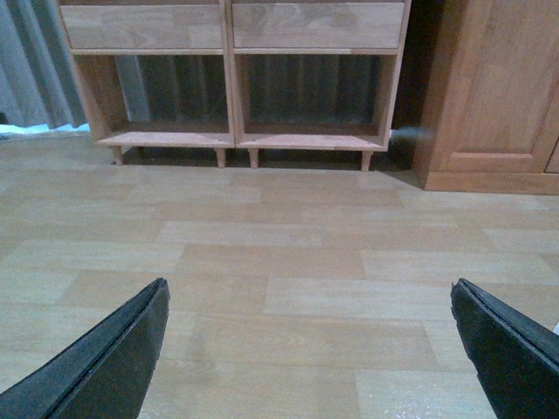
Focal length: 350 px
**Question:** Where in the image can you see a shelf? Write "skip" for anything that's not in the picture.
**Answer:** column 230, row 88

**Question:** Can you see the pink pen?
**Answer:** Nope.

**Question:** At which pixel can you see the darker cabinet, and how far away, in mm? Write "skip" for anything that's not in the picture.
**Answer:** column 490, row 96, 1081 millimeters

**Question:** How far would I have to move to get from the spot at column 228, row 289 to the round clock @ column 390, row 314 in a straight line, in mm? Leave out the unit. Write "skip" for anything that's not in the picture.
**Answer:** skip

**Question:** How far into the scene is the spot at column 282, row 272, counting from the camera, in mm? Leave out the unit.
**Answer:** 883

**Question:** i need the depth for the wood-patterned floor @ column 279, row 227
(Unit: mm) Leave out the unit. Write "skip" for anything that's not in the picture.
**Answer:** 1047

